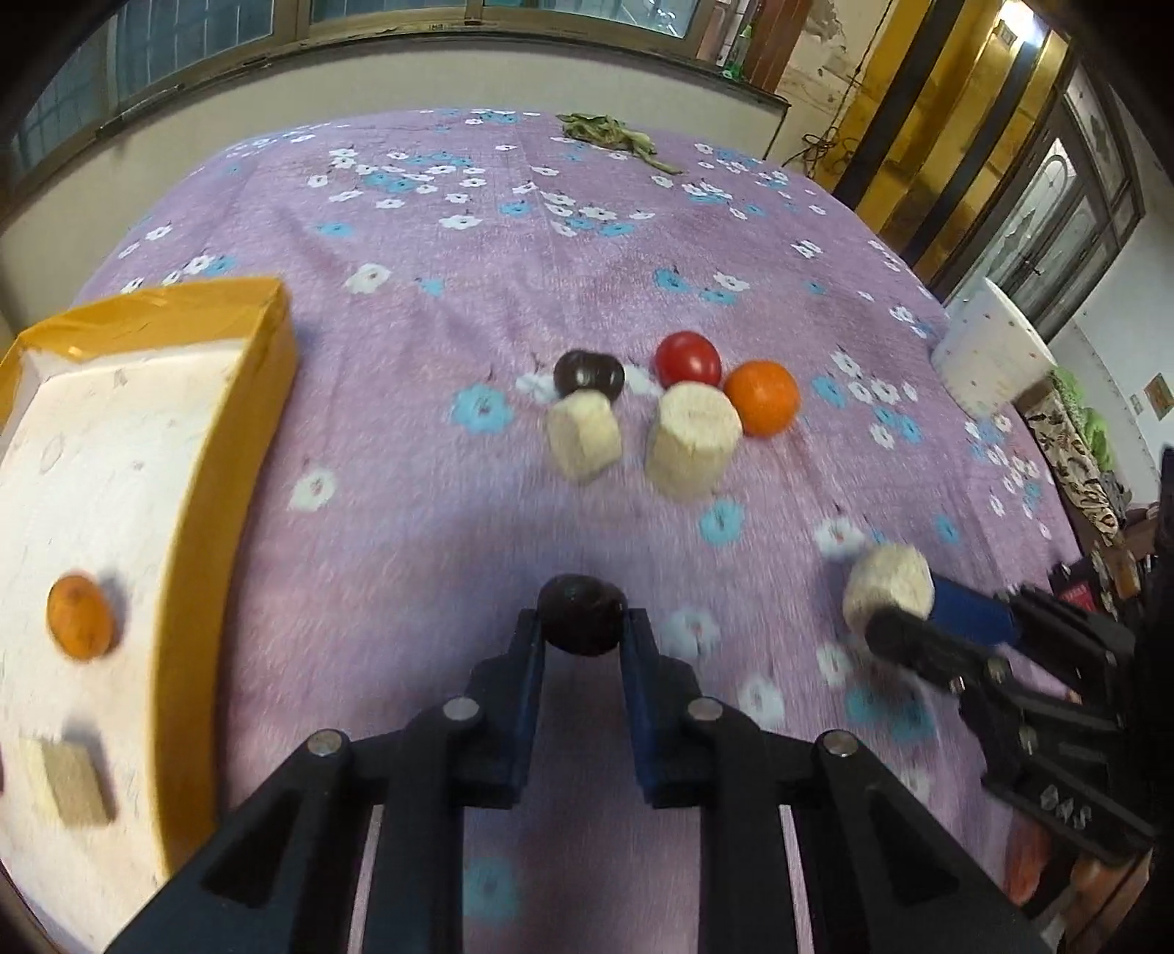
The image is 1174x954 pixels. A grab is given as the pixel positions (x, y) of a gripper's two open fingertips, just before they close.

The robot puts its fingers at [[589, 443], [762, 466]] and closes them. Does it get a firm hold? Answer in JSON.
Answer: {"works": false, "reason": "blocked"}

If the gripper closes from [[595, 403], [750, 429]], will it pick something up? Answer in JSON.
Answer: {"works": false, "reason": "blocked"}

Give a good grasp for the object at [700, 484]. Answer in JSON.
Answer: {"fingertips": [[624, 409], [740, 489]]}

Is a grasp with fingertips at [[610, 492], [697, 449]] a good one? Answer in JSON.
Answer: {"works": false, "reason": "slips"}

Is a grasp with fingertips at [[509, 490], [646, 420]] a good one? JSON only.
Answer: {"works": false, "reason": "blocked"}

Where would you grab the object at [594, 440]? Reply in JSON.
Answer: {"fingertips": [[543, 405], [608, 497]]}

